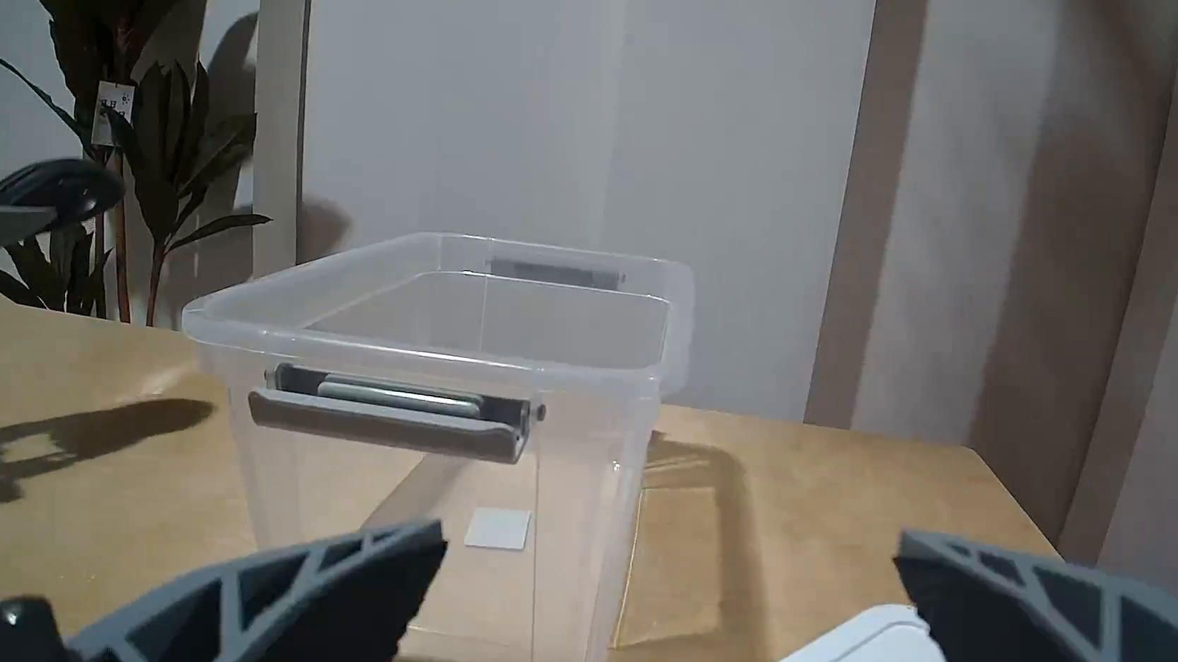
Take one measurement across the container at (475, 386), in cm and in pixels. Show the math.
Real size ≈ 16.5 cm
Edges: (231, 424), (641, 475)
Apparent size = √((641 - 231)² + (475 - 424)²) = 413 px
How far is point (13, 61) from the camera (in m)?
1.581
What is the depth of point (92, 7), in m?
1.159
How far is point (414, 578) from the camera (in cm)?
9.3
